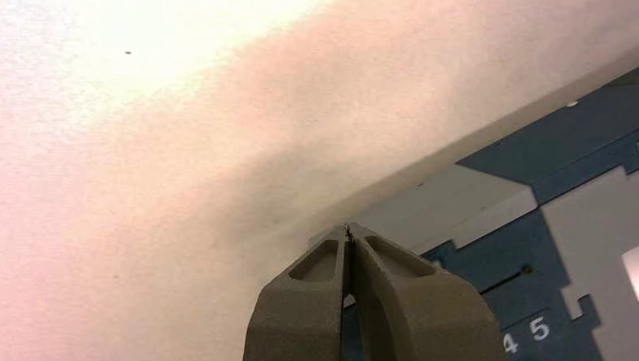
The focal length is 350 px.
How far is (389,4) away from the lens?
20.3cm

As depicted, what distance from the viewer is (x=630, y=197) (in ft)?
0.454

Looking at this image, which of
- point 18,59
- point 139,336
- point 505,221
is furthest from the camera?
point 139,336

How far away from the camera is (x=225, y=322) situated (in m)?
0.235

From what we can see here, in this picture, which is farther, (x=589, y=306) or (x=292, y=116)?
(x=292, y=116)

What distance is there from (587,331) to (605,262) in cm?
3.1

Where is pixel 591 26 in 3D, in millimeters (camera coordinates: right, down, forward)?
(167, -95, 208)

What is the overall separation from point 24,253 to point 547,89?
34.5cm

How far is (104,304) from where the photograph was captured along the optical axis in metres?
0.229

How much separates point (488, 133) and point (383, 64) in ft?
0.263

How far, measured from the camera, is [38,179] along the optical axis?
0.212m

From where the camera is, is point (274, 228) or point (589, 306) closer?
point (589, 306)

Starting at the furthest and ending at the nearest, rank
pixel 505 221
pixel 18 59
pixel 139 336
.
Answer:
pixel 139 336
pixel 18 59
pixel 505 221

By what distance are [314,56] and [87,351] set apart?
0.245 m

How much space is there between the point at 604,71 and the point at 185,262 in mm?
293

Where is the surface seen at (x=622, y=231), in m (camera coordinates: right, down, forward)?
(0.125, 0.021, 0.140)

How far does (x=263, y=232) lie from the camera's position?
22.5 cm

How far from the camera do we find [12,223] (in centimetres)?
21.6

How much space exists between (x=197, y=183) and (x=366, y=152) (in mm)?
107

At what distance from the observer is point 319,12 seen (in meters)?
0.203

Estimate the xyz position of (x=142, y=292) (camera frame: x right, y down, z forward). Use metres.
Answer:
(-0.116, 0.073, 0.228)

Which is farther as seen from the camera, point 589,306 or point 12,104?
point 12,104

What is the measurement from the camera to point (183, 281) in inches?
8.99
